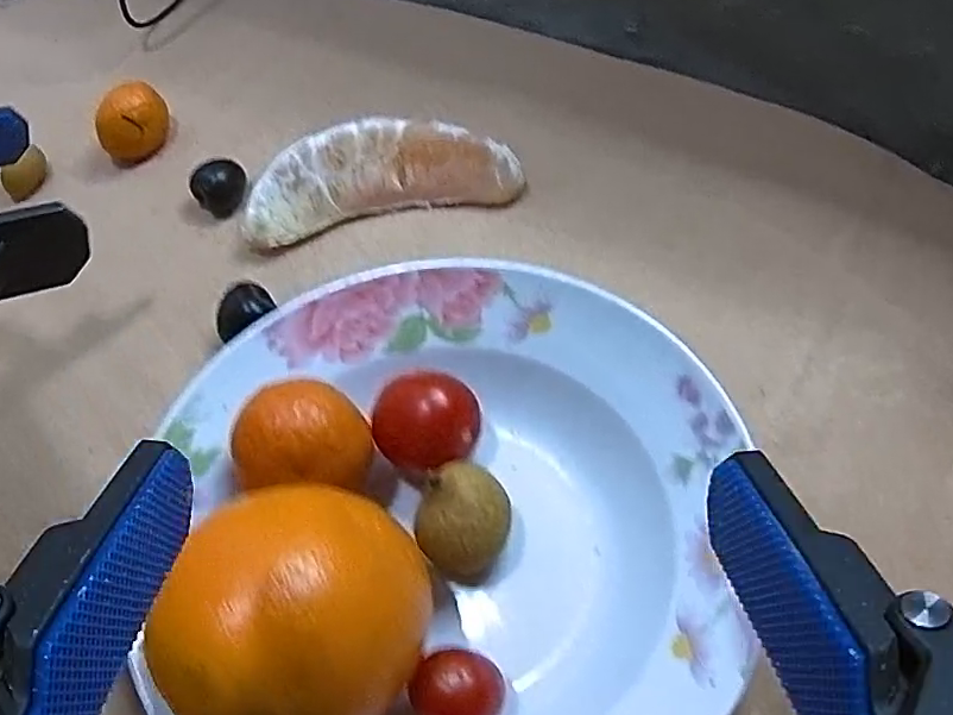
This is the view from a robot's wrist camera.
Tallying items from right to left across the image, does the mandarin @ (303, 436) get tallied before the small brown fruit @ (464, 525)? no
If the gripper were directly over the small brown fruit @ (464, 525) but should be over the mandarin @ (303, 436), which way should it shift to correct the error, left or right? left
